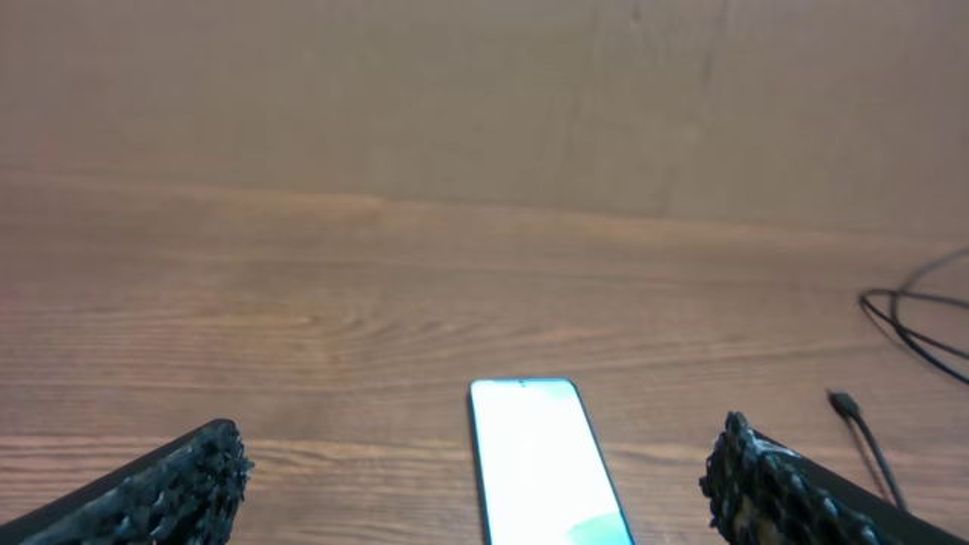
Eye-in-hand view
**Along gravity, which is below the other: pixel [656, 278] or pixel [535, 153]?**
Pixel [656, 278]

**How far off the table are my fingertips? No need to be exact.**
About 7 inches

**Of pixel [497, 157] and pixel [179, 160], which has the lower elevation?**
Pixel [179, 160]

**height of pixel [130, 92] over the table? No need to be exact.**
About 4 inches

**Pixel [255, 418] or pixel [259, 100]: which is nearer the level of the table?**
Pixel [255, 418]

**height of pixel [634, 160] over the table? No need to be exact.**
About 3 inches

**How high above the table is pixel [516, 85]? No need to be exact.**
About 6 inches

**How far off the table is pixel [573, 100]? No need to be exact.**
About 5 inches

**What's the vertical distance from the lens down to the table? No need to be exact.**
About 10 inches

